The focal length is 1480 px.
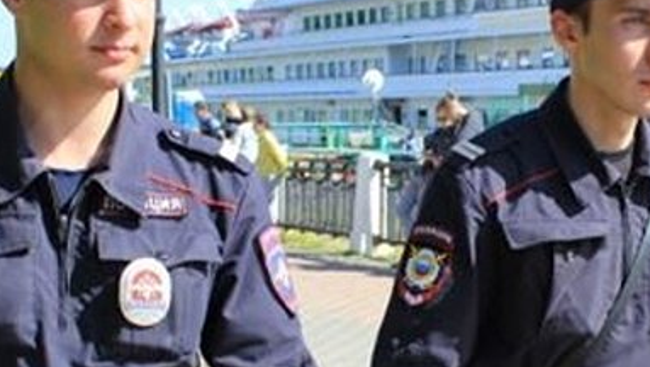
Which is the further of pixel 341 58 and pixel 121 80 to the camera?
pixel 341 58

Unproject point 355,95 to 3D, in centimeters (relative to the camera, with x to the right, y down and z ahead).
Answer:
(117, -330, 5615)

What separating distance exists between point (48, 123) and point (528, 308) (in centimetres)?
93

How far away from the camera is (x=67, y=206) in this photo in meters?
2.27

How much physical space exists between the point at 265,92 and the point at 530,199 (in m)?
60.3

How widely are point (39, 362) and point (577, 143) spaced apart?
113 centimetres

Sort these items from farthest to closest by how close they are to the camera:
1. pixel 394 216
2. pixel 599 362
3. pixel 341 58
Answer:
pixel 341 58 → pixel 394 216 → pixel 599 362

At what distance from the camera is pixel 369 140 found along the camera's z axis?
48.6m

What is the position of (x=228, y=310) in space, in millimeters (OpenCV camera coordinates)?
(-155, 204, 2391)

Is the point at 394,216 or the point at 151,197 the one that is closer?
the point at 151,197

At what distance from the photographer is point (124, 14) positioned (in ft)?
7.59

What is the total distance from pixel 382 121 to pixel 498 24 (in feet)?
22.7

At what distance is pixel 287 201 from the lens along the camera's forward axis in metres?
20.5

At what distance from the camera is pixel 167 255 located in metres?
2.29

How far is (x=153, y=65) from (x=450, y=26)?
41.1m

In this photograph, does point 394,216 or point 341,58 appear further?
point 341,58

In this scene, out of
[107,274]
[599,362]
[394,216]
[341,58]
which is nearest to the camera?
[107,274]

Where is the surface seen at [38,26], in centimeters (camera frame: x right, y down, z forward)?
(-43, -24, 232)

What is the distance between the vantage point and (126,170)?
232 cm

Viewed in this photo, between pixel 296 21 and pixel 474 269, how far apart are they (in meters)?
59.3

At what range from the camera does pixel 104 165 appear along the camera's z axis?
7.61ft

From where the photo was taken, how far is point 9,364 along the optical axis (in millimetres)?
2182

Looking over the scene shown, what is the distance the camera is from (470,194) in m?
2.69
